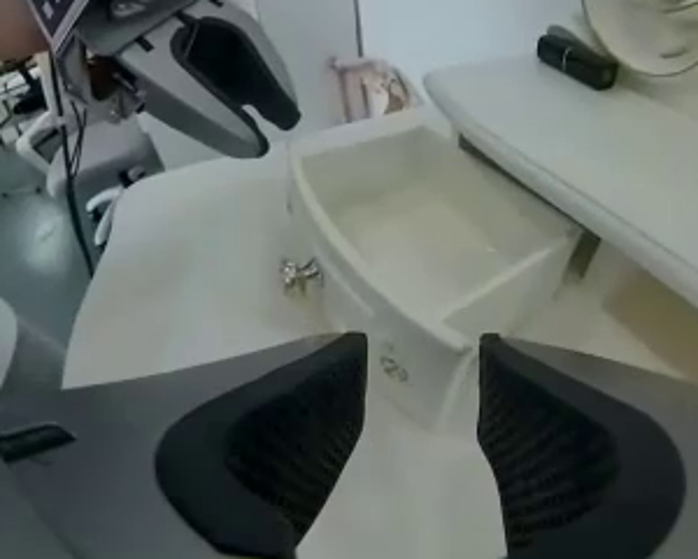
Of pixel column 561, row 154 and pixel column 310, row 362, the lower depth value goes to pixel column 310, row 362.
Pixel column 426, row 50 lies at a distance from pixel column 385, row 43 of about twenty centimetres.
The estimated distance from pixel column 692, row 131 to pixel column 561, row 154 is ten centimetres.
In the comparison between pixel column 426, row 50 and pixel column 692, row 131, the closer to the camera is pixel column 692, row 131.
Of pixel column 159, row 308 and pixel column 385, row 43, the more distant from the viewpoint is pixel column 385, row 43.
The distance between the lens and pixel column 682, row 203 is eleven centimetres.
